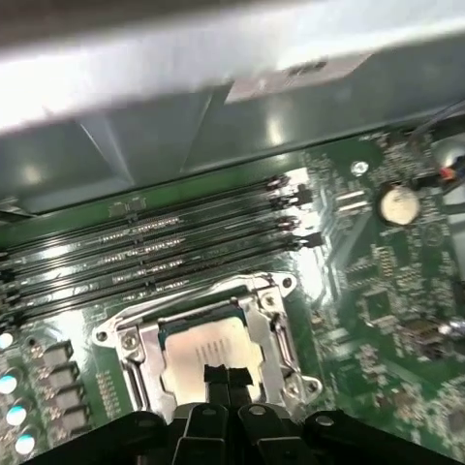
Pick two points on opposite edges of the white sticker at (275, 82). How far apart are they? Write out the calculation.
True span ≈ 3.0 cm
Endpoints: (228, 94), (364, 60)
Span in pixels = √((364 - 228)² + (94 - 60)²) = 140 px
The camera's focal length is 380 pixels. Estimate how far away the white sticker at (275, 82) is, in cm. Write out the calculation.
Distance from the camera = focal length × true span / span in pixels = 380 × 3.0 / 140 = 8.1 cm
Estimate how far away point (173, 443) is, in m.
0.099
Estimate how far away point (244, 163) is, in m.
0.190
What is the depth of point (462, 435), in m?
0.209
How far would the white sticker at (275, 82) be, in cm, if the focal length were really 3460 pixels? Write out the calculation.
Distance from the camera = focal length × true span / span in pixels = 3460 × 3.0 / 140 = 74.1 cm
